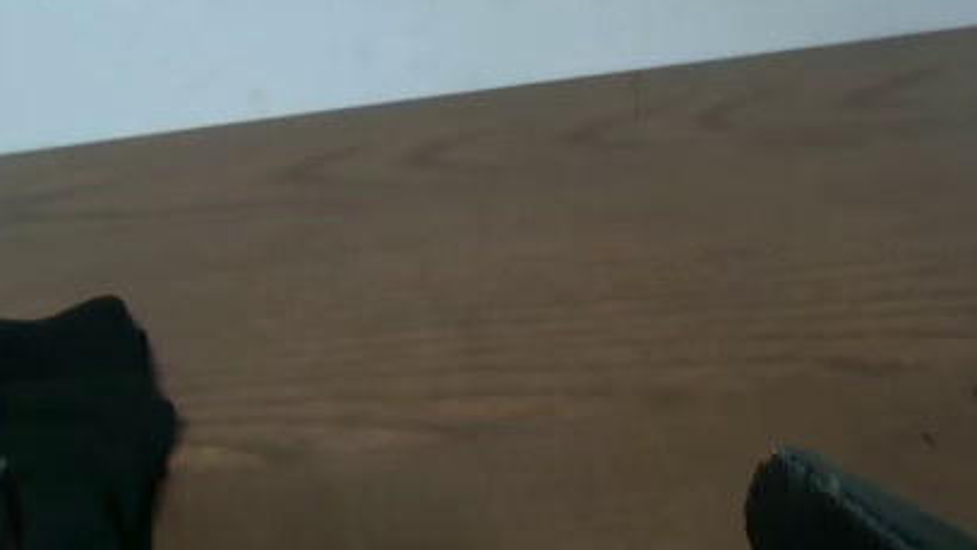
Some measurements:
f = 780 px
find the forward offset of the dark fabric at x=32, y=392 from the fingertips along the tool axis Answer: I'd say 17.9cm.
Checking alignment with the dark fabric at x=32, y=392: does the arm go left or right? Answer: I'd say left.
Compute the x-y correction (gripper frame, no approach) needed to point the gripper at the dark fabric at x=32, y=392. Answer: Shift 14.3cm left and 13.0cm down.
